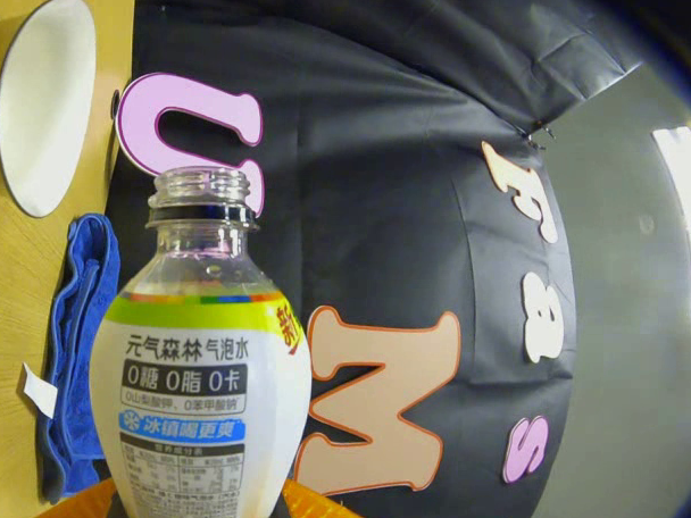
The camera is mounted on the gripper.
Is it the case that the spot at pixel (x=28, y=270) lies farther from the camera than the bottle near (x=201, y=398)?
Yes
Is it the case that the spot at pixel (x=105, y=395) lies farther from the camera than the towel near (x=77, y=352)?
No
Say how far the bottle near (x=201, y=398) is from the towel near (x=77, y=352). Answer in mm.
330 mm
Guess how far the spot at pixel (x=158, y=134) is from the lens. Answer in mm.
559 mm
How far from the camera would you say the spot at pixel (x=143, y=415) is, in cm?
6.0 cm
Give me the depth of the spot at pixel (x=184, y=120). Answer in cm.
61.6 cm
